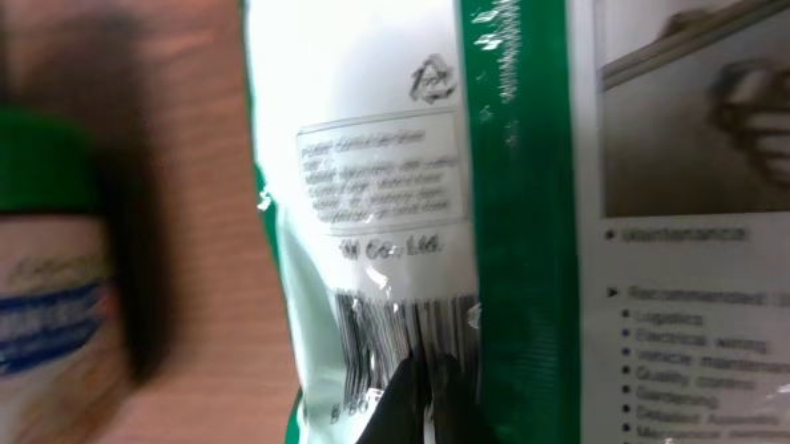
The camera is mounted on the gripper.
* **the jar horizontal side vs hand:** left
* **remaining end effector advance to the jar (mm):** 7
